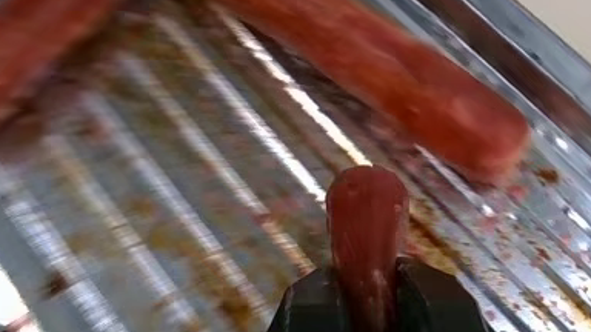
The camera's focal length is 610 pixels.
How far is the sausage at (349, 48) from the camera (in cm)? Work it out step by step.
Real size ≈ 1.8 cm
Opposite edges: (330, 77), (375, 12)
Size in the image = √((375 − 330)² + (77 − 12)²) = 79 px
Depth = focal length × real size ÷ size in the image = 610 × 1.8 ÷ 79 = 13.9 cm
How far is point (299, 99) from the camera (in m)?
0.147
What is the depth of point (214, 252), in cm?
13.2
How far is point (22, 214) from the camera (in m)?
0.133
